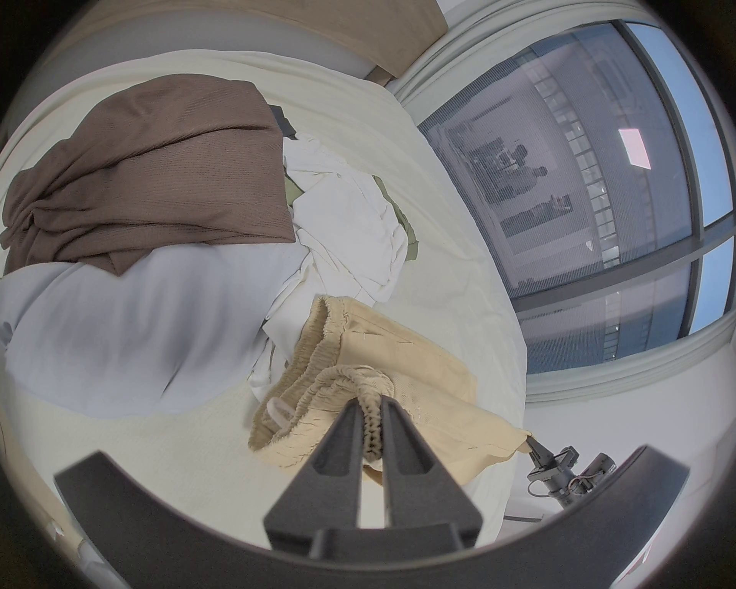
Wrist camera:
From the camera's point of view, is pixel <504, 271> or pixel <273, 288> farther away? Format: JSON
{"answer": "pixel <504, 271>"}
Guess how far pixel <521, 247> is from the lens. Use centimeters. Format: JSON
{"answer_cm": 93.8}
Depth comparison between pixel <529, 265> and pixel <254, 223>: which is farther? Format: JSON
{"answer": "pixel <529, 265>"}
